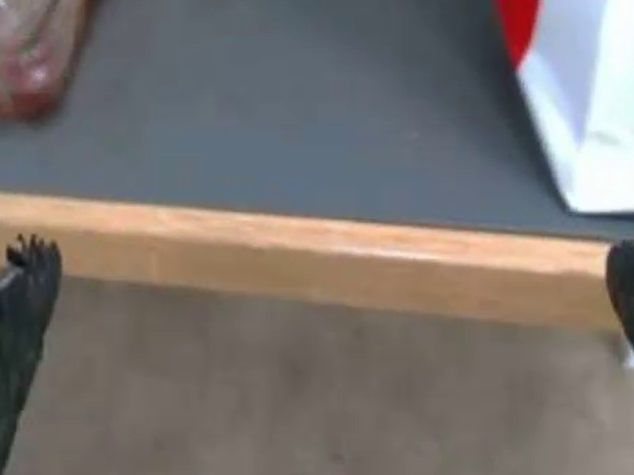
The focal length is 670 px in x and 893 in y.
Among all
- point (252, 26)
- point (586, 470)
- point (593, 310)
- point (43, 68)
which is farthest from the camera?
point (586, 470)

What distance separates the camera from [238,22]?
13.29 inches

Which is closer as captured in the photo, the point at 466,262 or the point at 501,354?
the point at 466,262

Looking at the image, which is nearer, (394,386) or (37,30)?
(37,30)

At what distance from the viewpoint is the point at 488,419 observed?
1121 millimetres

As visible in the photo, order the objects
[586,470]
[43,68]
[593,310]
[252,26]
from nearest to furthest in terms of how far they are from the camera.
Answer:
[593,310] < [43,68] < [252,26] < [586,470]

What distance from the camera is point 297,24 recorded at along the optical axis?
33.3 centimetres

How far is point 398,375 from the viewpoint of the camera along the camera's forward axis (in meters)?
1.18

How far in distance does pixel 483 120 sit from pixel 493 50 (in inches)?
1.53

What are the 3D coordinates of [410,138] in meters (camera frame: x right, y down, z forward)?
(0.038, -0.030, 0.282)

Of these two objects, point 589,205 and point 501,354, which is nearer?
point 589,205

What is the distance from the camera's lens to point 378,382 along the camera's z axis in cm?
117.1

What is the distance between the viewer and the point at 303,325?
4.081ft

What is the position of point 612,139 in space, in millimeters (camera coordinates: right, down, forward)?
(99, -24, 232)

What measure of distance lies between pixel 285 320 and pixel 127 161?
98.0 cm

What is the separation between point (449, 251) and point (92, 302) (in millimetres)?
1159

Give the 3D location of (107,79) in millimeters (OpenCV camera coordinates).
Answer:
(-100, -56, 318)

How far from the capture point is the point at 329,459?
108.9cm

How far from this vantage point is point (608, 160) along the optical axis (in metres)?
0.24

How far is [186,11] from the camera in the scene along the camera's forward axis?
0.35 m

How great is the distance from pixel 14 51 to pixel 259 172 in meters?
0.11

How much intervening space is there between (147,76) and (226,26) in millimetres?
45

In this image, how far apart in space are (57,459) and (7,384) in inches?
43.73
